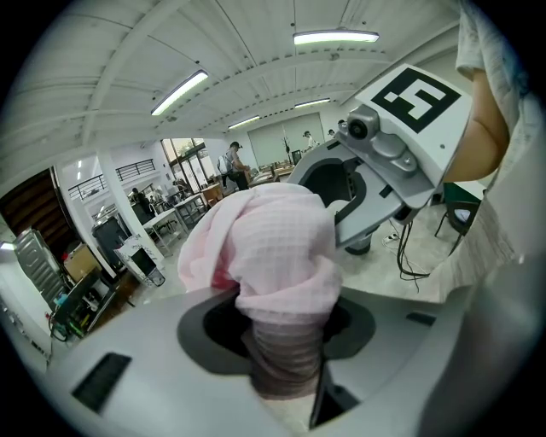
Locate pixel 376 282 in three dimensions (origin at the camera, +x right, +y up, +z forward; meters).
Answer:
(0.934, -0.590, 0.896)

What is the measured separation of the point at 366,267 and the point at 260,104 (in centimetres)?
488.8

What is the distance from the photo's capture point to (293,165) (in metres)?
5.463

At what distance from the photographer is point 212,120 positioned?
353.3cm

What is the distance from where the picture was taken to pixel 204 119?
318.9cm

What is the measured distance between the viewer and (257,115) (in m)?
3.717

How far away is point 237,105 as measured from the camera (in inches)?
119.70

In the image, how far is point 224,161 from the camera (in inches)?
106.88

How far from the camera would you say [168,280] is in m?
1.685

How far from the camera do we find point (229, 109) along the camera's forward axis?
10.415 feet

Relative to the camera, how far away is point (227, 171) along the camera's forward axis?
2804mm

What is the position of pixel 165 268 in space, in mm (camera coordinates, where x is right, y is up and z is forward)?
(-2086, -999, 1990)

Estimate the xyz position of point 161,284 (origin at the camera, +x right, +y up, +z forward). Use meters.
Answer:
(-1.861, -1.129, 1.609)

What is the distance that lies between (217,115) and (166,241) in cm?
395.5
